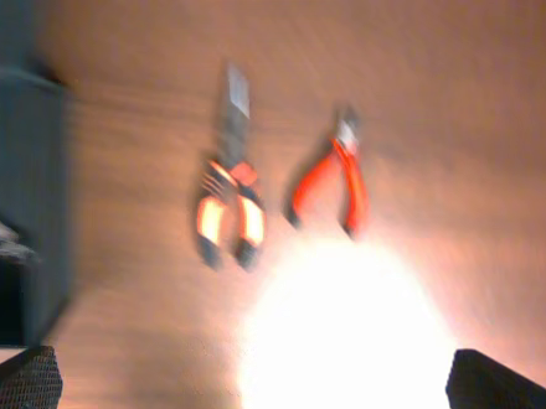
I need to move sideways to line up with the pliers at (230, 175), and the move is 0.022 m to the left.
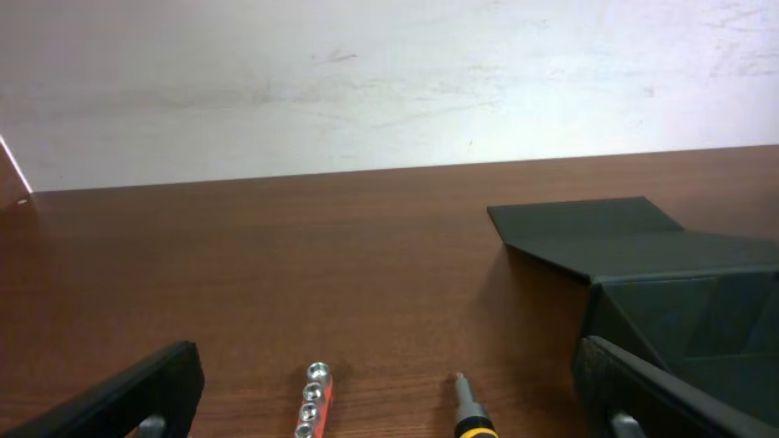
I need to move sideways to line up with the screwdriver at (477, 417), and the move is 0.053 m to the right.
